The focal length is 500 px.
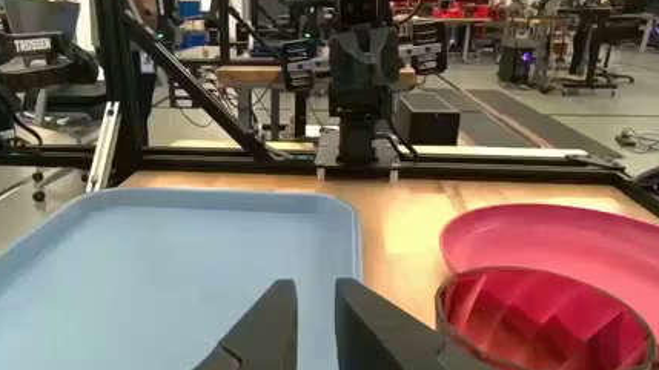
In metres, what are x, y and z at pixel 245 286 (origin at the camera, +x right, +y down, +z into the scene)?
(-0.081, 0.096, 0.459)

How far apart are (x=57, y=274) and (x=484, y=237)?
44.7 centimetres

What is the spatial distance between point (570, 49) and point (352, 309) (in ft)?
20.66

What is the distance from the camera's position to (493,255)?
20.45 inches

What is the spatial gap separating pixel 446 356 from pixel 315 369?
28.8cm

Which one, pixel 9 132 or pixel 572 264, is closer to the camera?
pixel 572 264

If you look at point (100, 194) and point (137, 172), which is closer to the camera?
point (100, 194)

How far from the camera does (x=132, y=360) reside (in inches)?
13.93

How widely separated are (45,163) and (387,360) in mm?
880

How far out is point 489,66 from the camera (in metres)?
6.08

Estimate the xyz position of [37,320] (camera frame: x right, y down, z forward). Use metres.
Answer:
(-0.248, 0.114, 0.389)

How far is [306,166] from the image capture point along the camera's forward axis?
0.80 metres

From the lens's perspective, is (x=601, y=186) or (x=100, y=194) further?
(x=601, y=186)

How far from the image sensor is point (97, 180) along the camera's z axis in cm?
70.2

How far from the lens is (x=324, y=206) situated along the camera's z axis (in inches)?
24.25

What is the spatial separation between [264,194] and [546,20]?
217.86 inches

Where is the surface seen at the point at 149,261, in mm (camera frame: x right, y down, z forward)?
(-186, 79, 492)

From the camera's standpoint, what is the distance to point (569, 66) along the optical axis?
18.623 feet

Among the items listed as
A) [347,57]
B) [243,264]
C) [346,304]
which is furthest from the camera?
[347,57]

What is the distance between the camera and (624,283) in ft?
1.61

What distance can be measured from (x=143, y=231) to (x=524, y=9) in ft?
18.83

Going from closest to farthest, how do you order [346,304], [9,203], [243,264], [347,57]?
[346,304], [243,264], [347,57], [9,203]

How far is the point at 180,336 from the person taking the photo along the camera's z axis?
0.38 metres
